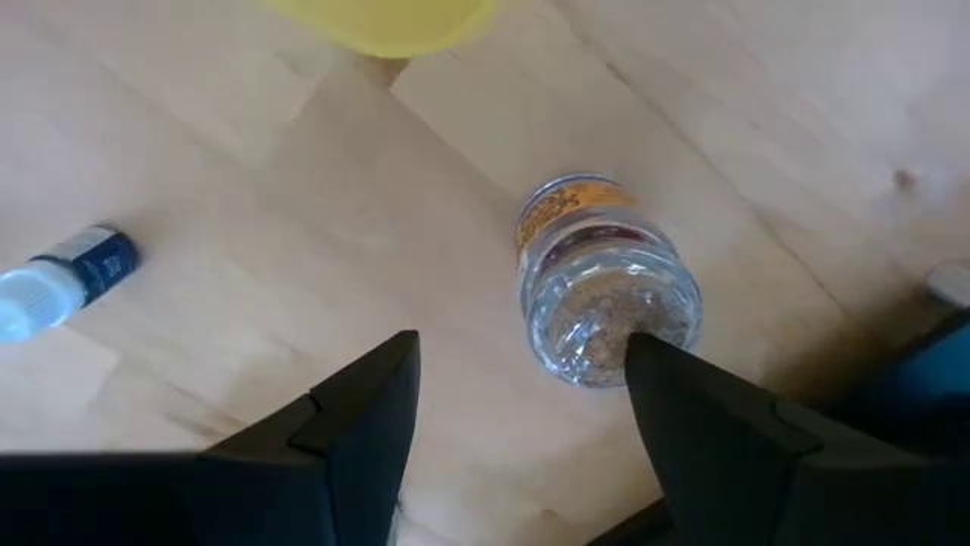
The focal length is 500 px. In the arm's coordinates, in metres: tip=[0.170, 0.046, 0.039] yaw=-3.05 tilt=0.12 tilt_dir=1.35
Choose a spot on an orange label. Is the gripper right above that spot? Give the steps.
Orange label: at (578, 196)
Spot straight below the gripper: (530, 346)
Error right in the picture ~ 0.013 m
Error up in the picture ~ 0.023 m
Picture right, in the arm's axes = (cos(yaw), sin(yaw)) = (cos(-3.05), sin(-3.05)) = (-0.996, -0.091)
Picture up, in the arm's axes = (-sin(yaw), cos(yaw)) = (0.091, -0.996)
Move = error right * picture right + error up * picture up = 0.013 * (-0.996, -0.091) + 0.023 * (0.091, -0.996) = (-0.011, -0.024) m
New position = tip + move = (0.170, 0.046) + (-0.011, -0.024) = (0.159, 0.022) m
Length of the move = sqrt((-0.011)**2 + (-0.024)**2) = 0.026 m
Lined up (within 0.02 m)? 0.026 >= 0.02, so no
